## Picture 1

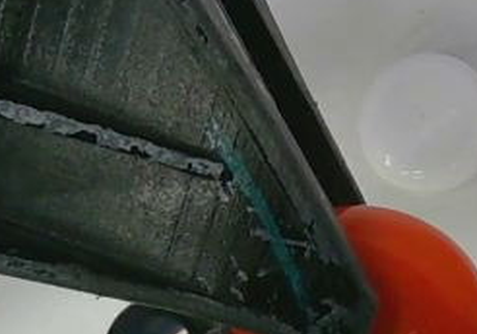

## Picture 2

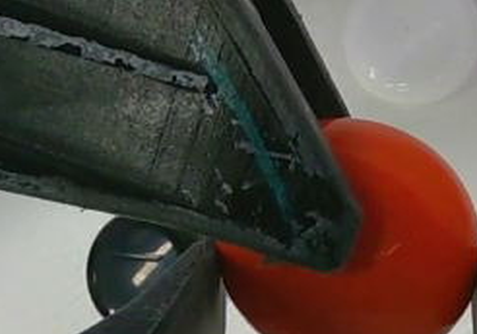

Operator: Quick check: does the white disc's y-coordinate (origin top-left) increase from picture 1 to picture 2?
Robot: no
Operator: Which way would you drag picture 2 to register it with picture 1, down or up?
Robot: down
